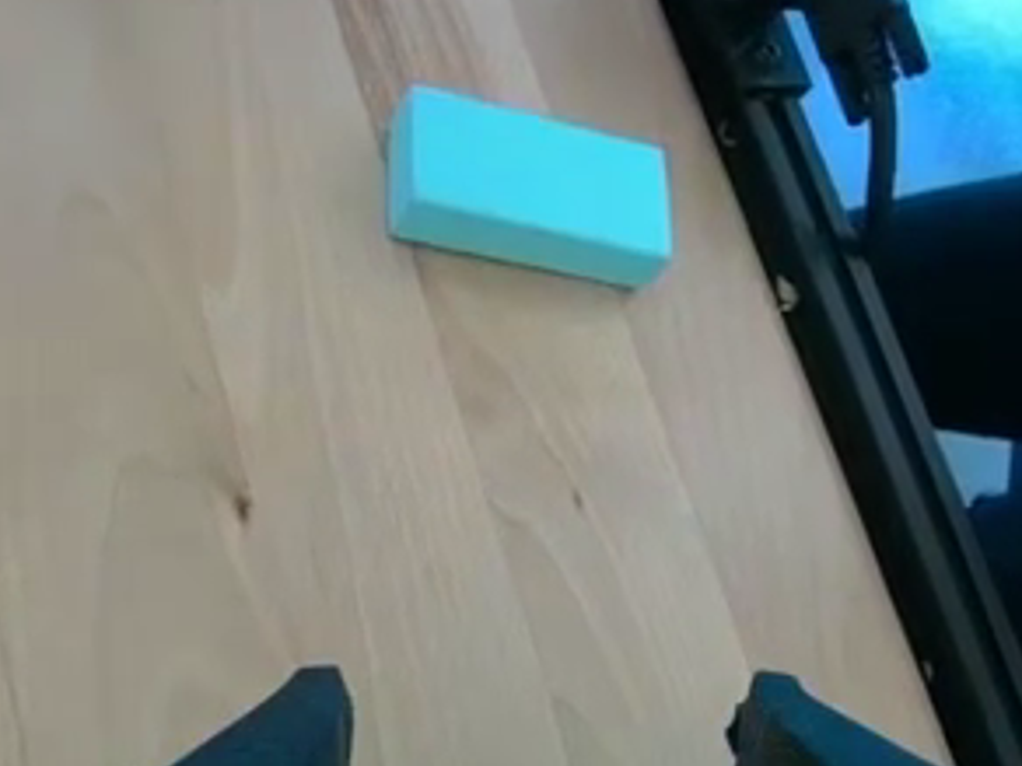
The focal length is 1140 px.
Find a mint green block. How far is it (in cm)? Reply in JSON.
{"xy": [533, 190], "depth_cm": 23.9}
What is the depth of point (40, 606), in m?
0.189
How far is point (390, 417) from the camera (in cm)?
22.9
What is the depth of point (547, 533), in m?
0.235
